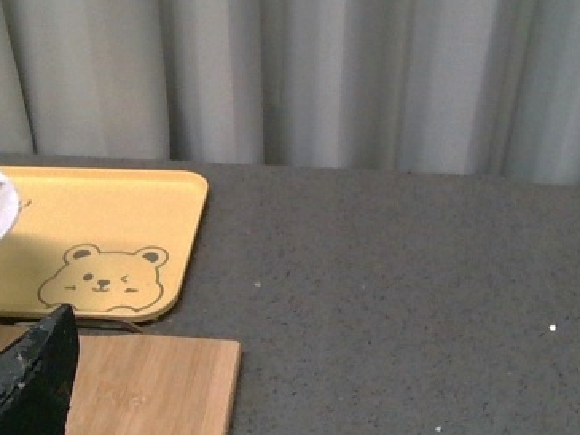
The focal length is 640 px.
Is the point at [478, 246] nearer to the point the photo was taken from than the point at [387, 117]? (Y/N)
Y.
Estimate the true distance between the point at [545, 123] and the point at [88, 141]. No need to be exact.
~52 centimeters
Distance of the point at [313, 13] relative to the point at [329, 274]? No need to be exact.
28 centimeters
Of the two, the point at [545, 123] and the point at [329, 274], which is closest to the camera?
The point at [329, 274] is closest.
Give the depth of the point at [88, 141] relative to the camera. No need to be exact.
Somewhere near 73 centimeters.
